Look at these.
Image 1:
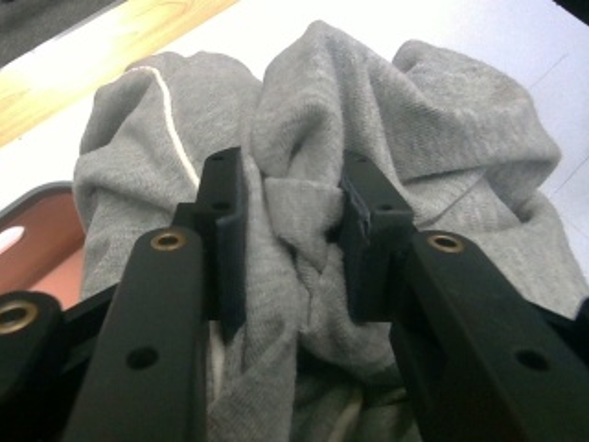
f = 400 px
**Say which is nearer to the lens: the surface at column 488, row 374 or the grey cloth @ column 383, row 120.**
The surface at column 488, row 374 is closest.

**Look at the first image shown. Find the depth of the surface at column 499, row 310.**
Estimated at 0.066 meters.

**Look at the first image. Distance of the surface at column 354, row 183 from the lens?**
Depth: 0.098 meters.

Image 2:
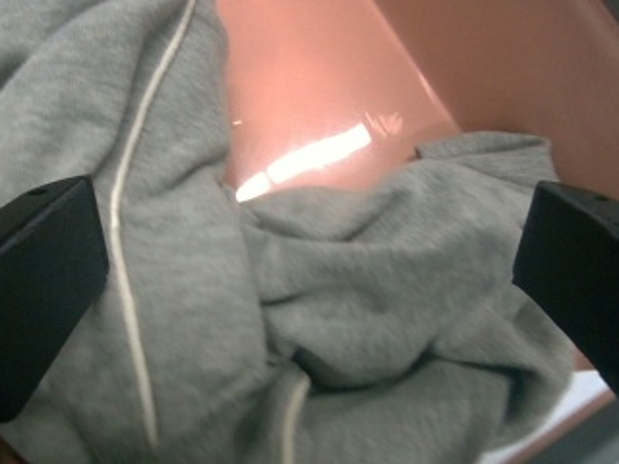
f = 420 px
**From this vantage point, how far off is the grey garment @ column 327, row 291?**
That's 0.112 meters.

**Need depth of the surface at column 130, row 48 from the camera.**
About 0.108 meters.

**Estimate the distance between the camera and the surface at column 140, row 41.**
0.111 meters from the camera.

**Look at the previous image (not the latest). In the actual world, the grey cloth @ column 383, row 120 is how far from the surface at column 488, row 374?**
Looks like 0.083 meters.

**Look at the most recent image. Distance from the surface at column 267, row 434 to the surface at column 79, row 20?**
Straight line: 0.112 meters.

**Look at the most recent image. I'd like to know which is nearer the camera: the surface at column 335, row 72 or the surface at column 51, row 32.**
The surface at column 51, row 32 is in front.

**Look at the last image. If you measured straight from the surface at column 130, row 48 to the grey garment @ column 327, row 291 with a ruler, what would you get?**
roughly 0.083 meters

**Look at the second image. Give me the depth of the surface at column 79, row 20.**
The surface at column 79, row 20 sits about 0.103 meters away.

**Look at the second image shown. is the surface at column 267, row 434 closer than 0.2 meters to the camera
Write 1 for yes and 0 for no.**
1

